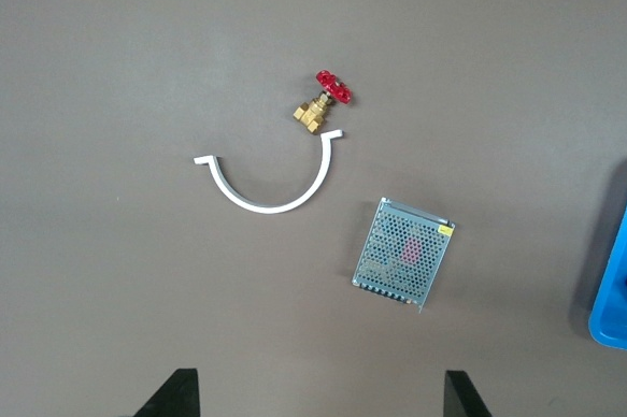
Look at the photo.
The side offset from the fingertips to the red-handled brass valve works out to 39 millimetres to the left.
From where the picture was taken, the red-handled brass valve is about 531 millimetres away.
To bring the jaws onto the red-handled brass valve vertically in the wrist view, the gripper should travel 185 millimetres up.
